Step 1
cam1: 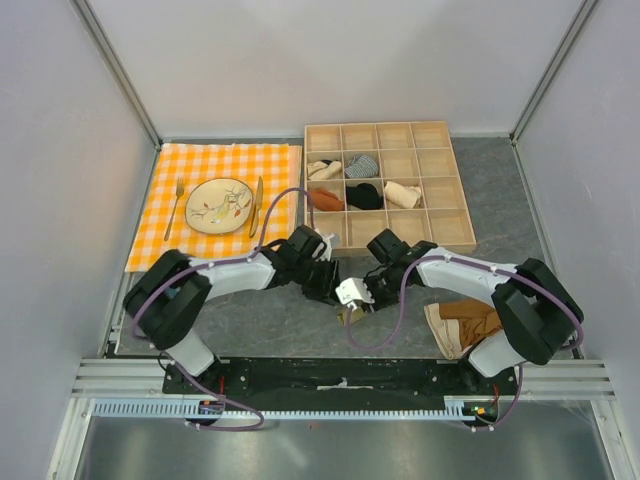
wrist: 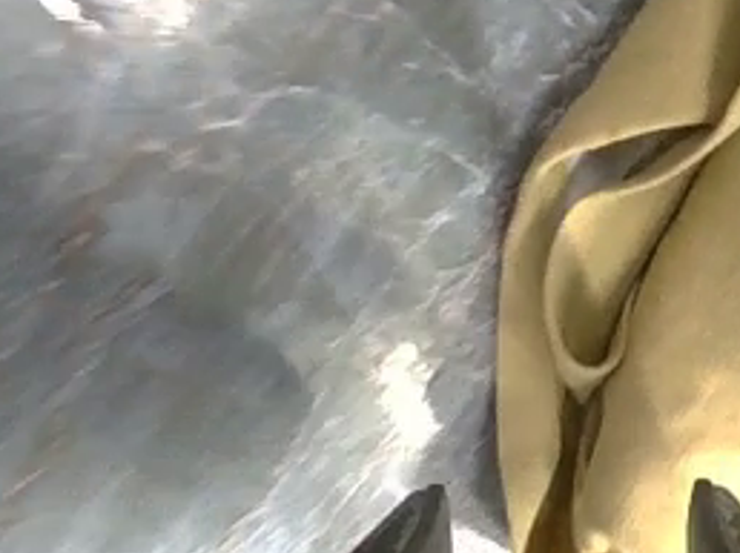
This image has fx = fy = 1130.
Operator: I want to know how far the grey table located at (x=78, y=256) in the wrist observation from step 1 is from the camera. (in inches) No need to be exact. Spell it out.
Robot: Five inches.
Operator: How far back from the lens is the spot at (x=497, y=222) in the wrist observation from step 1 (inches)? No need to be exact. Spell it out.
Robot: Six inches.
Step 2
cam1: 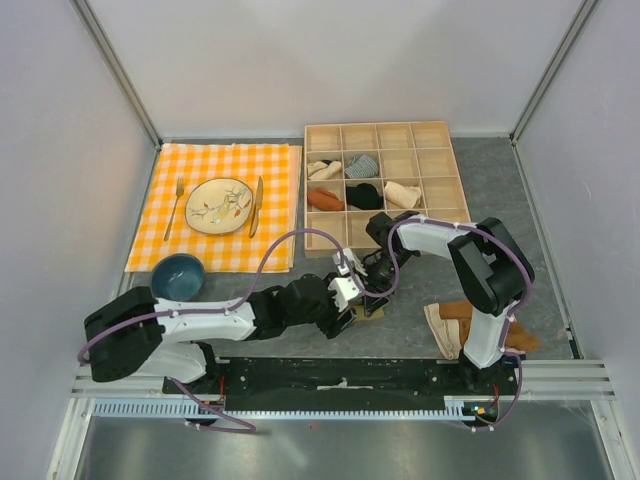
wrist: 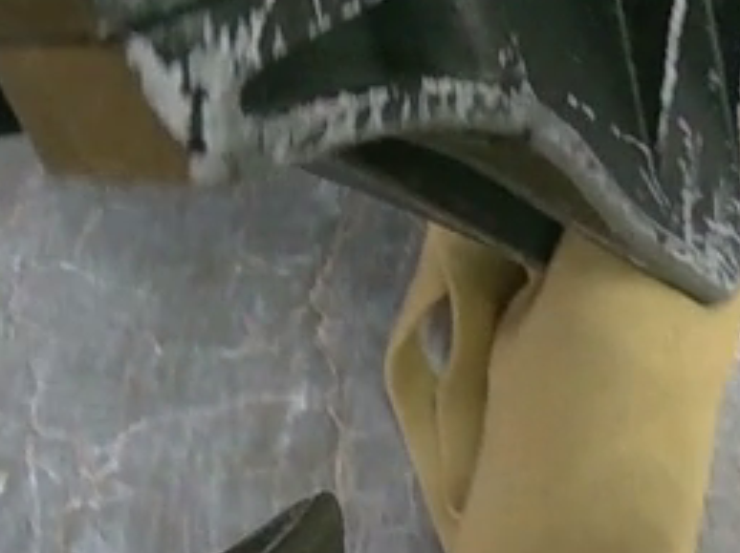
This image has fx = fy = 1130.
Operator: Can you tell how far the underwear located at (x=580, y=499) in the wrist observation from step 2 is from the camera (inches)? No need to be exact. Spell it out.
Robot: Six inches.
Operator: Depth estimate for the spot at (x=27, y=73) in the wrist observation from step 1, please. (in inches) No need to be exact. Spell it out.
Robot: Five inches.
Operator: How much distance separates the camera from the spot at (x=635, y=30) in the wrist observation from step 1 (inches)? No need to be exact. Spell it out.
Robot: Six inches.
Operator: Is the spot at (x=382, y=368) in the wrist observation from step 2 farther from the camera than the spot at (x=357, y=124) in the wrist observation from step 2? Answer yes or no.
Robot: Yes.
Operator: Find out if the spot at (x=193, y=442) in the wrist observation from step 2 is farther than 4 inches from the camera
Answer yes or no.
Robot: Yes.
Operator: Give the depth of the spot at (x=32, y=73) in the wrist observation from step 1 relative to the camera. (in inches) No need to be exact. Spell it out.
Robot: Five inches.
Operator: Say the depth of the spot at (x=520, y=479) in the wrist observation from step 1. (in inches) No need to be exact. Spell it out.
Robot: Seven inches.
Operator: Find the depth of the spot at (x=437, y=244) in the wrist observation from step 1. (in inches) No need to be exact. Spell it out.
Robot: Six inches.
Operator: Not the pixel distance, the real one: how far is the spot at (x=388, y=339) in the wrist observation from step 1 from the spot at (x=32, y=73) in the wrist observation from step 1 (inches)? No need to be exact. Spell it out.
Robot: Two inches.
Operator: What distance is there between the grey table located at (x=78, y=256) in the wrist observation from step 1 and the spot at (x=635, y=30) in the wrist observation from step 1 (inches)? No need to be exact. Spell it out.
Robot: Three inches.
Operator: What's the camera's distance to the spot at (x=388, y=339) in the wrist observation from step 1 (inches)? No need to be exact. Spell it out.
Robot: Six inches.
